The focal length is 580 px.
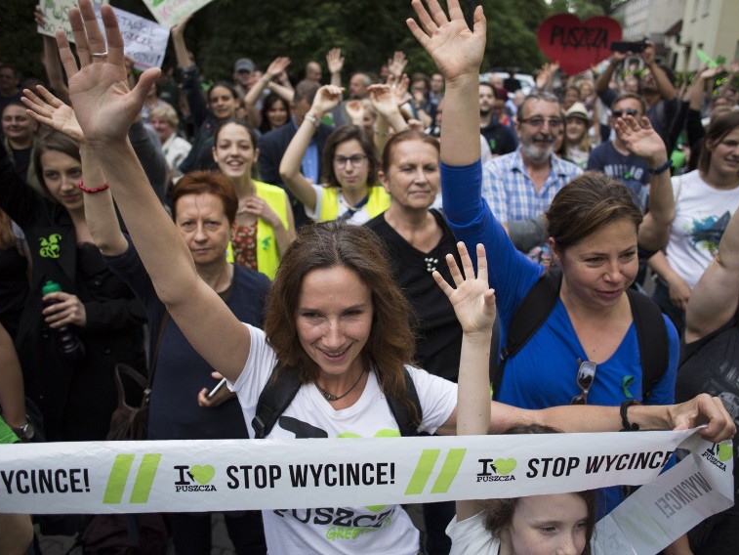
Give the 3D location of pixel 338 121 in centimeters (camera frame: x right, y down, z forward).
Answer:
(-36, -179, 667)

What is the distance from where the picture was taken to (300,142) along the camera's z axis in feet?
13.6

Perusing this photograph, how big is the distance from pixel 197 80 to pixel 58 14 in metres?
2.85

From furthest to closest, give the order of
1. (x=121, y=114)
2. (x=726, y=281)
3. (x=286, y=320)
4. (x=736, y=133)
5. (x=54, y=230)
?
(x=736, y=133)
(x=54, y=230)
(x=726, y=281)
(x=286, y=320)
(x=121, y=114)

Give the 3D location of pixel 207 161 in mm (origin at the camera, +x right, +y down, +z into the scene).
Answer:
(-1456, -1040, 5246)

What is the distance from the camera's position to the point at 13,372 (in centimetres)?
236

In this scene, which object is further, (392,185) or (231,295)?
(392,185)

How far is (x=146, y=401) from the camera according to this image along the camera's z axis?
103 inches

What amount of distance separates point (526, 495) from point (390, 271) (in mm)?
801

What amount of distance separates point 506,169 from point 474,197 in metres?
2.24

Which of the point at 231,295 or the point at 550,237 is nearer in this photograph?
the point at 550,237

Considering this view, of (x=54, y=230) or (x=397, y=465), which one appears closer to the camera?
(x=397, y=465)

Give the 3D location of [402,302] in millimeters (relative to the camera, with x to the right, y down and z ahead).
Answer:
(110, 82, 1911)

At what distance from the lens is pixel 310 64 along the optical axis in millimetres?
9649

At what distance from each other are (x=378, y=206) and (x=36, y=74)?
6688mm

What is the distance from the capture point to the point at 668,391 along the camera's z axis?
2.00 meters

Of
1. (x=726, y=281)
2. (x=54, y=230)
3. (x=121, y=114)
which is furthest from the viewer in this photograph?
(x=54, y=230)

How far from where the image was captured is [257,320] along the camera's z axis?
96.4 inches

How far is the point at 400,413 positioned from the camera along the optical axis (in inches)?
69.7

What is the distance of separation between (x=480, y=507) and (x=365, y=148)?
2.89 m

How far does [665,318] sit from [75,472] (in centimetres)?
194

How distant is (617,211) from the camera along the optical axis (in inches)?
73.4

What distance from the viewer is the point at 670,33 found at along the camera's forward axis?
37091mm
